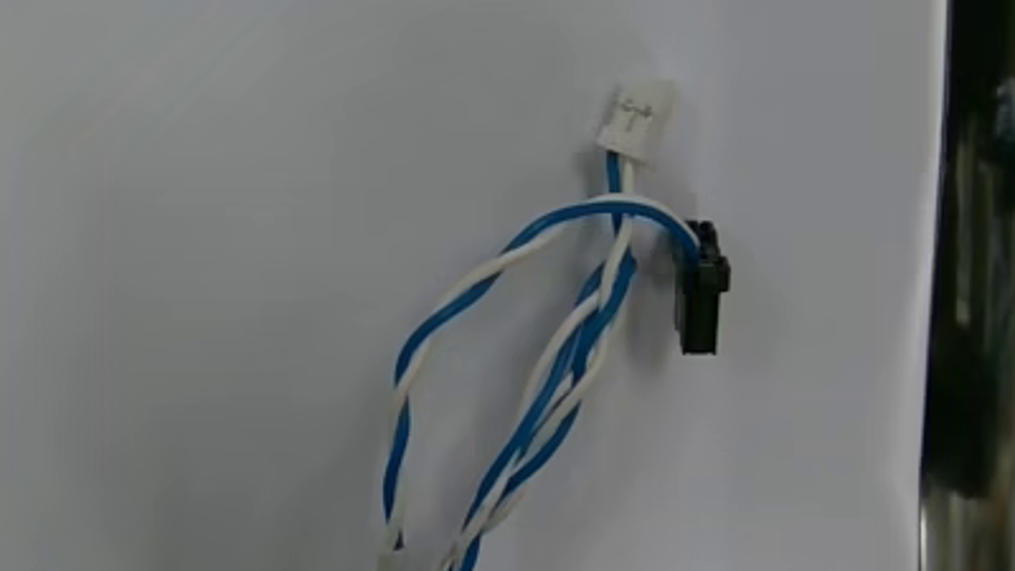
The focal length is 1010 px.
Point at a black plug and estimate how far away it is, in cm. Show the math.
Position in the image: (696, 290)
Edges: (702, 222), (702, 354)
Apparent size = 354 − 222 = 132 px
Actual size ≈ 1.3 cm
Depth = focal length × actual size ÷ apparent size = 1010 × 1.3 ÷ 132 = 9.9 cm
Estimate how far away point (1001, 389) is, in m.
0.107
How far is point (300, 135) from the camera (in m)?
0.098
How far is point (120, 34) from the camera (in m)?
0.094
